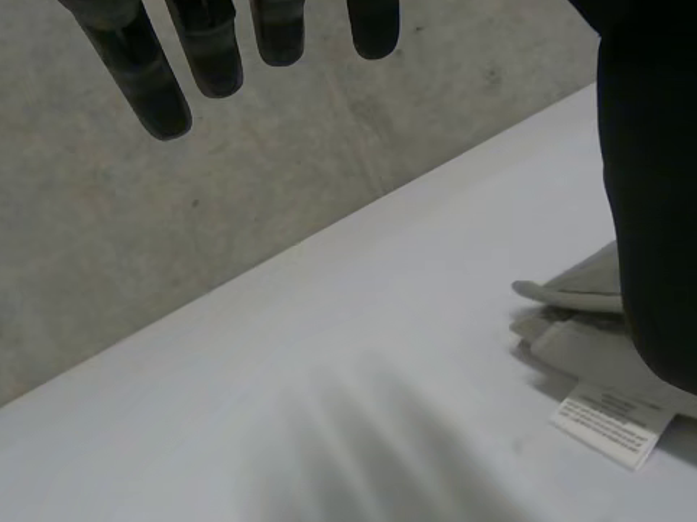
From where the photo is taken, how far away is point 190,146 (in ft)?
2.19

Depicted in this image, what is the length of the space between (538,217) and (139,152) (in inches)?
17.41

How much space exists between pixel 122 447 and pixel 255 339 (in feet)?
0.44

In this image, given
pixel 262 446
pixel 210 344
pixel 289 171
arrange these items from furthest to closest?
pixel 289 171 → pixel 210 344 → pixel 262 446

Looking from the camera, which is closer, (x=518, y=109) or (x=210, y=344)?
(x=210, y=344)

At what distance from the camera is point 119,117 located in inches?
25.28

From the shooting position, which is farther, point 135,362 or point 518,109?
point 518,109

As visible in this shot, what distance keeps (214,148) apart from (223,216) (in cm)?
8.0

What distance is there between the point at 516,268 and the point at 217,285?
411mm

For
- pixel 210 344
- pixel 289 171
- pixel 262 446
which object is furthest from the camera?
pixel 289 171

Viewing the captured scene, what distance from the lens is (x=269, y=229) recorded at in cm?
71.3

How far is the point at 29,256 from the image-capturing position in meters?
0.64

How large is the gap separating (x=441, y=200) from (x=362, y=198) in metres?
0.15

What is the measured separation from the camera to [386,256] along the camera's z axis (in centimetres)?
54.0

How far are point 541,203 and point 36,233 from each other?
527 millimetres

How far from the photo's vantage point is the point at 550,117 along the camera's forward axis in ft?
2.40

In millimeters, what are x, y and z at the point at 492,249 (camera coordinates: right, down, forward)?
(116, -9, 450)

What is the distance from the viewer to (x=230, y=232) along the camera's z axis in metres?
0.70

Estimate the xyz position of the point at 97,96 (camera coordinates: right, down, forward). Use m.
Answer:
(-0.267, -0.176, 0.632)

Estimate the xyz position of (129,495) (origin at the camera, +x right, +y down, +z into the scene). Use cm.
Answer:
(-13.6, 14.6, 36.0)

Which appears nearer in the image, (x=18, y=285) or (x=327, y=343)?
(x=327, y=343)

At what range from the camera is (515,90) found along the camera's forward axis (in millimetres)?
779

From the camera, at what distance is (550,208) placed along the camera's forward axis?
1.543 ft
